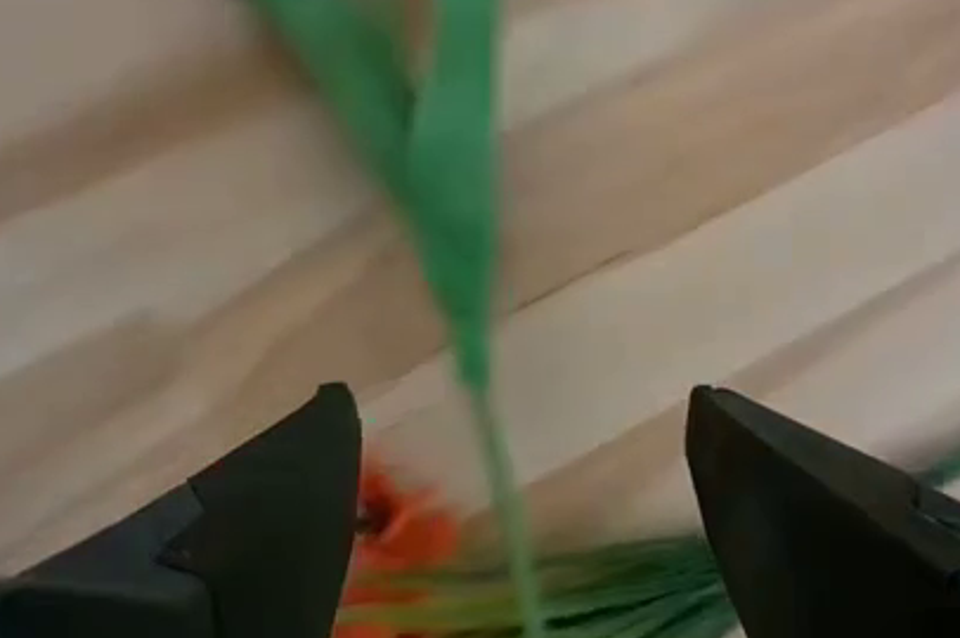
tcp to the leaf at (457, 159) along the approach axis, how far
Use a full sentence.
The gripper's remaining advance to be level with the leaf at (457, 159) is 7.4 cm.
Need the left-right offset of the leaf at (457, 159) wrt the fingertips. Use a full sentence.
The off-center distance of the leaf at (457, 159) from the gripper centerline is 1.1 cm to the left.
Figure out if the end effector must move up or down in its own image frame to point at the leaf at (457, 159). Use a full sentence.
As shown by the wrist cam, the gripper reaches the leaf at (457, 159) in aim by moving up.
